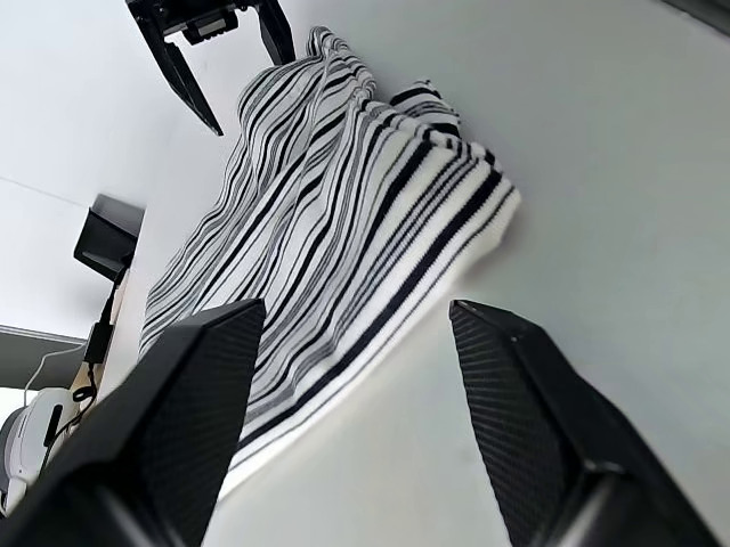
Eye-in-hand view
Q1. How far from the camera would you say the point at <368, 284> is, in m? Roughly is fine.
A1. 0.13 meters

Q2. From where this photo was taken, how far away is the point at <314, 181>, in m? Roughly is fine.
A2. 0.18 meters

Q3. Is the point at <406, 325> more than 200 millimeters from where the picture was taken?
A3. nope

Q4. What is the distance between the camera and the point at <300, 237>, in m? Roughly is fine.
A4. 0.18 meters

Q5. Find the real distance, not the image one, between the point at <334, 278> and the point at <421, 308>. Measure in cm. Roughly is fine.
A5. 4 centimeters

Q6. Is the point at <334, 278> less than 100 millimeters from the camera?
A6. nope

